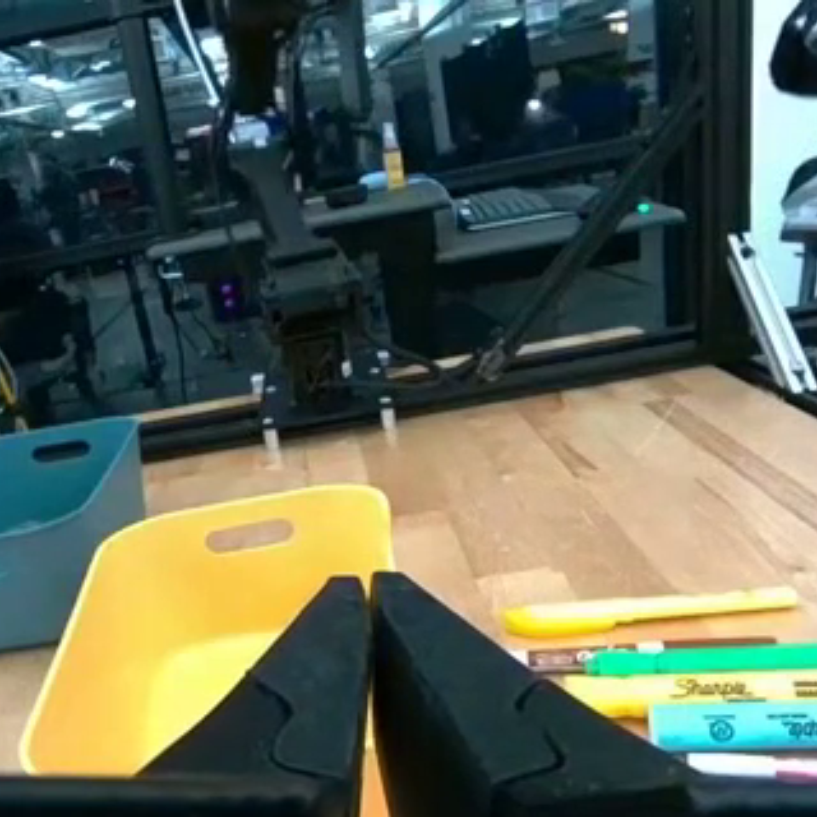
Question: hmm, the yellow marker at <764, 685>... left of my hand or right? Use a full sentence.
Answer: To center on the yellow marker at <764, 685>, the arm must translate right.

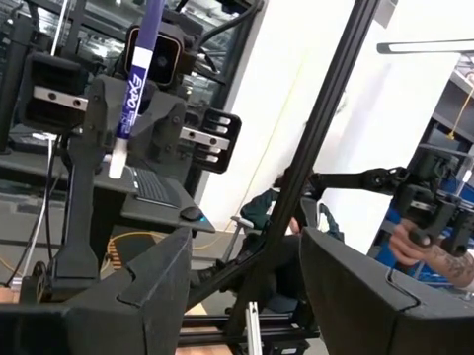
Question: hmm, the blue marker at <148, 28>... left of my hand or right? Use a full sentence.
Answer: To center on the blue marker at <148, 28>, the arm must translate left.

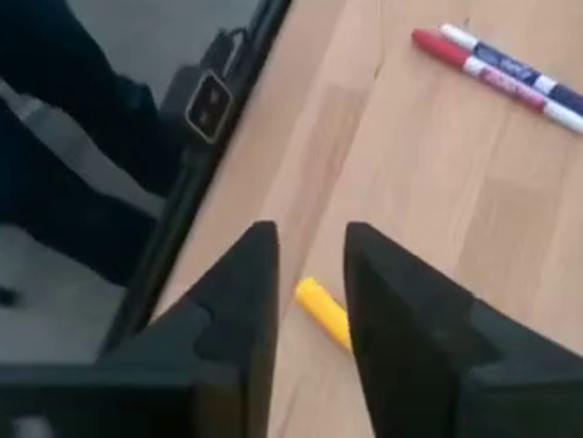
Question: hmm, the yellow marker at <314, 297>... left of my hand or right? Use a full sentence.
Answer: To center on the yellow marker at <314, 297>, the arm must translate right.

